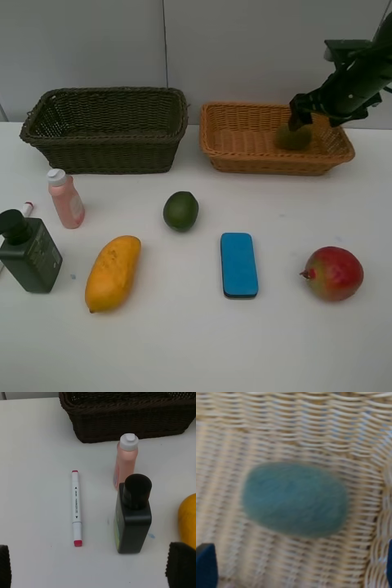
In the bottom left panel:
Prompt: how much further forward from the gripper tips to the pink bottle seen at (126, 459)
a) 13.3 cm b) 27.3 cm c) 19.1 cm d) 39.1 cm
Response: b

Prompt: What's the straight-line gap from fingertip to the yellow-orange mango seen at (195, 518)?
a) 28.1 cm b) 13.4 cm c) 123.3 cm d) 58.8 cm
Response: a

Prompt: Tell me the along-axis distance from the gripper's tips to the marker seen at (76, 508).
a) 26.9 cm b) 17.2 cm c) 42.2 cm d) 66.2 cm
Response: a

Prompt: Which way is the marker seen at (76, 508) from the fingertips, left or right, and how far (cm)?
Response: 0.9 cm left

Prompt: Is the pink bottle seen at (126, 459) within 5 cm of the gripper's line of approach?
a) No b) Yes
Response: a

